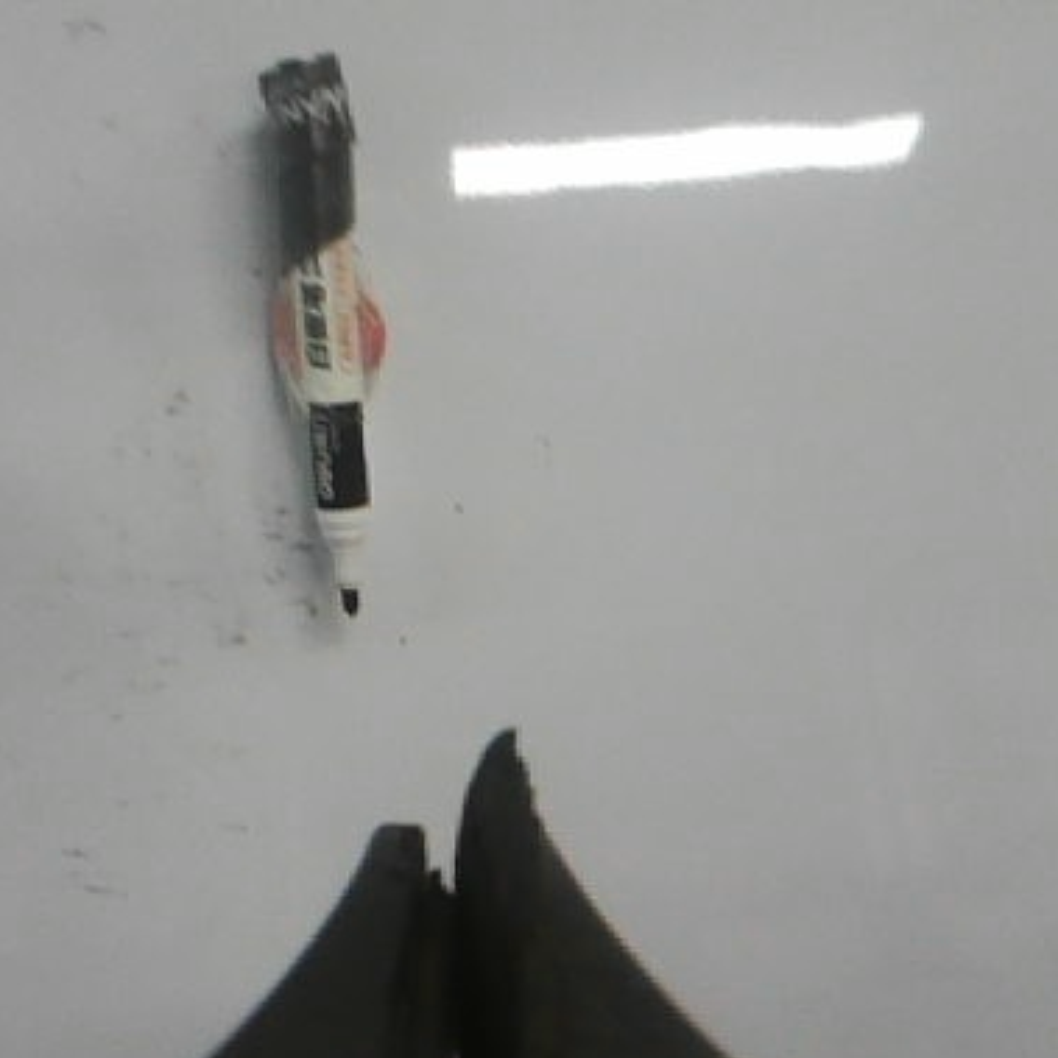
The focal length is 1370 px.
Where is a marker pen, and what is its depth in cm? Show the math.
Position in the image: (325, 314)
Endpoints: (314, 60), (342, 598)
Size in the image = √((342 − 314)² + (598 − 60)²) = 539 px
True size ≈ 13.5 cm
Depth = focal length × true size / size in the image = 1370 × 13.5 / 539 = 34.3 cm
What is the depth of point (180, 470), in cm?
37.7
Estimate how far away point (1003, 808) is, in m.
0.419
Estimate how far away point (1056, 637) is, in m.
0.405
